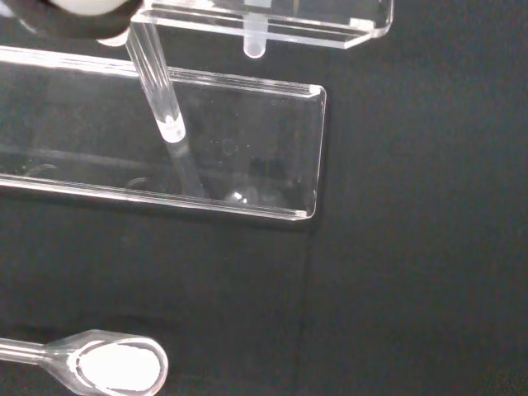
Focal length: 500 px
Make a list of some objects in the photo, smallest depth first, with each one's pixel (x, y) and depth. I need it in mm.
clear plastic tray: [345, 24], 153 mm
translucent plastic tube: [255, 25], 156 mm
clear plastic tray: [70, 124], 339 mm

